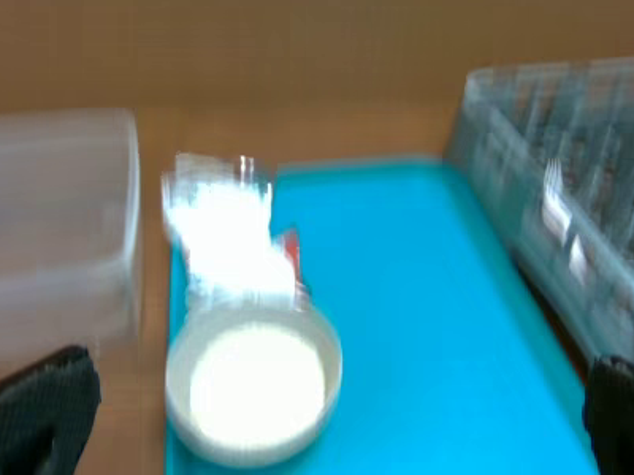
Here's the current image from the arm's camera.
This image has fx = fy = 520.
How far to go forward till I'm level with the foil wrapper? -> 348 mm
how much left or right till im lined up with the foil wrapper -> Left: 115 mm
